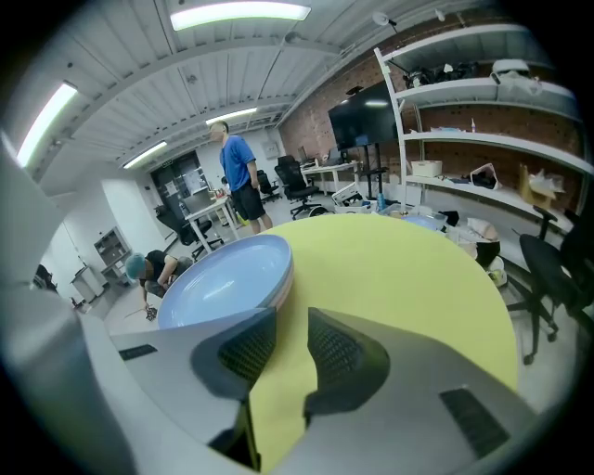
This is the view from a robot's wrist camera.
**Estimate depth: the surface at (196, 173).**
406.1 centimetres

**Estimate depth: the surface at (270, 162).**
482.7 centimetres

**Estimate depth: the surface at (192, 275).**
22.0 centimetres

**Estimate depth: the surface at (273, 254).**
27.9 centimetres

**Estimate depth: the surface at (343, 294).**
18.6 centimetres

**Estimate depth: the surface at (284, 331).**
15.9 centimetres

